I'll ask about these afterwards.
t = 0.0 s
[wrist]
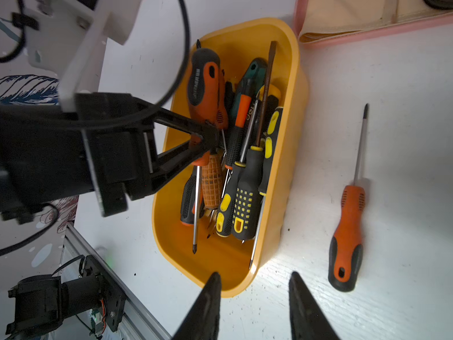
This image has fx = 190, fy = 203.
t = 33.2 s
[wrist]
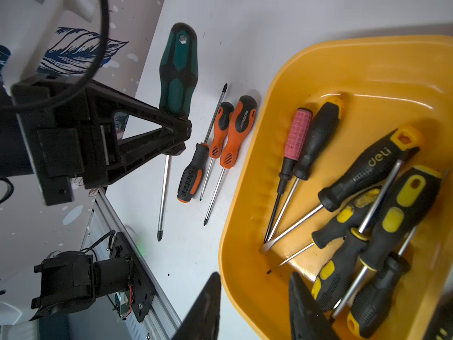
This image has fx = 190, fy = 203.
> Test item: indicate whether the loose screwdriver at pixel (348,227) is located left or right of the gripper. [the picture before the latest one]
right
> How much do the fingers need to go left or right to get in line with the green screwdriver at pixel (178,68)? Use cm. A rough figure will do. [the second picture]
left 6 centimeters
